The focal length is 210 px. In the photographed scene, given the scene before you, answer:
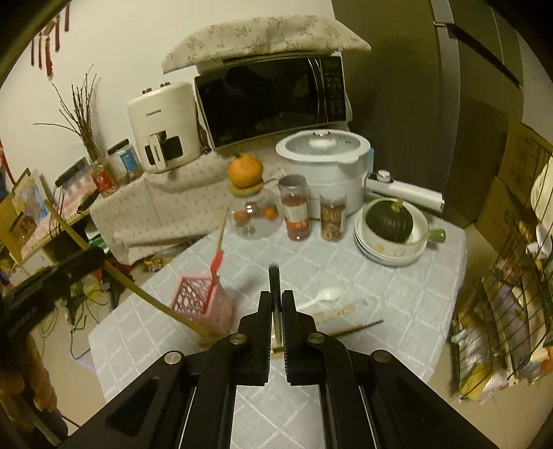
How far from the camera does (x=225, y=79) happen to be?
0.44m

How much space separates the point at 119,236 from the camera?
68.7 centimetres

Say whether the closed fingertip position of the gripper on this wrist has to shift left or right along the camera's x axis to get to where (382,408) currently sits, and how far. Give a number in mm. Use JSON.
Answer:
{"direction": "right", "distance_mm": 31}

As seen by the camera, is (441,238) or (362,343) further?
(441,238)

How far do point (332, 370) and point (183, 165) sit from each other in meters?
0.73

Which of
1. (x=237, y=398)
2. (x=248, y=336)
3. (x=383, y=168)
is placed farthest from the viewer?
(x=383, y=168)

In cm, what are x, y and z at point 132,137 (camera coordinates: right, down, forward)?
(-56.7, -40.9, 61.1)

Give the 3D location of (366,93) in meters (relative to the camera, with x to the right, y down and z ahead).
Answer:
(0.358, -0.605, 0.650)

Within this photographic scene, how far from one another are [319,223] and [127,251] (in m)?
0.77

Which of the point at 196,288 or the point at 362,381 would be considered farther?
the point at 196,288

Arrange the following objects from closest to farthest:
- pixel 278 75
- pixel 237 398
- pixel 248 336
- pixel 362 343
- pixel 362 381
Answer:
pixel 362 381
pixel 248 336
pixel 237 398
pixel 362 343
pixel 278 75

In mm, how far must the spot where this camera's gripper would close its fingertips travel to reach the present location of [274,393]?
248

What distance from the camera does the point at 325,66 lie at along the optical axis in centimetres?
46.7

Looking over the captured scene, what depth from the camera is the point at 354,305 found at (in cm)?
36.3

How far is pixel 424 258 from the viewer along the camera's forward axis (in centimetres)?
39.8

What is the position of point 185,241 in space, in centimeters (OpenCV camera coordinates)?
(-36.1, -0.4, 78.0)

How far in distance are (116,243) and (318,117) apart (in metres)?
0.89

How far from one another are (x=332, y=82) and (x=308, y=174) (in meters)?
0.37

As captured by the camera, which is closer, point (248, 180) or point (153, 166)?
point (248, 180)

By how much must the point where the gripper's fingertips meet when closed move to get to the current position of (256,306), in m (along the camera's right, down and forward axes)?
(-0.042, 0.086, 0.270)

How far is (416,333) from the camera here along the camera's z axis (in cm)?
29.3

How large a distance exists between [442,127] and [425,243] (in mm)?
365

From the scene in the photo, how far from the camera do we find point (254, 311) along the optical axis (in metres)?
0.39

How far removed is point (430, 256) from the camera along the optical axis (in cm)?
39.8

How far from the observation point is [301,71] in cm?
46.8

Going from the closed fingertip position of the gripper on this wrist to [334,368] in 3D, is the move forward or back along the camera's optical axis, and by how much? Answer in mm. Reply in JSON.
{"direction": "back", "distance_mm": 68}

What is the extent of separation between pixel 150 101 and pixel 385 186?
2.326ft
